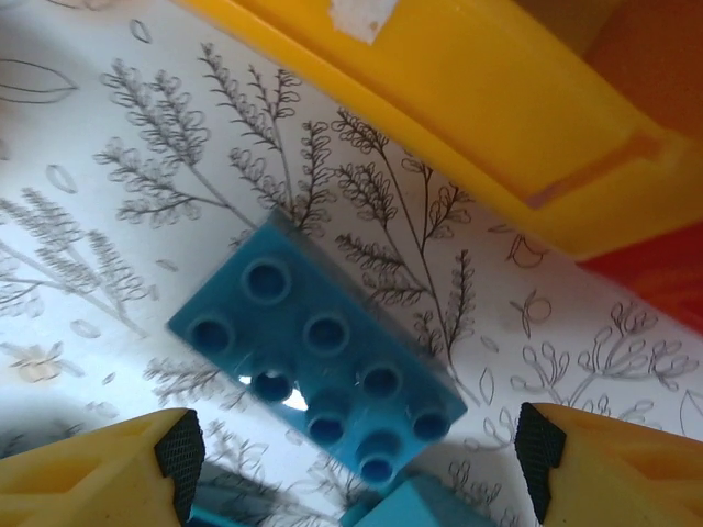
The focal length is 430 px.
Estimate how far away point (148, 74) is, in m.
0.091
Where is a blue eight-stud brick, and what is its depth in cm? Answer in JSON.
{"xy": [313, 369], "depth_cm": 9.2}
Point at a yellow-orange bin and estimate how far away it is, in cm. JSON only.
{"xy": [493, 99], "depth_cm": 6.1}
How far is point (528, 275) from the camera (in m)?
0.111
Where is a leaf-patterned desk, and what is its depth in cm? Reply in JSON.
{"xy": [110, 164], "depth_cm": 9.5}
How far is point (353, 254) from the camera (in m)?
0.106
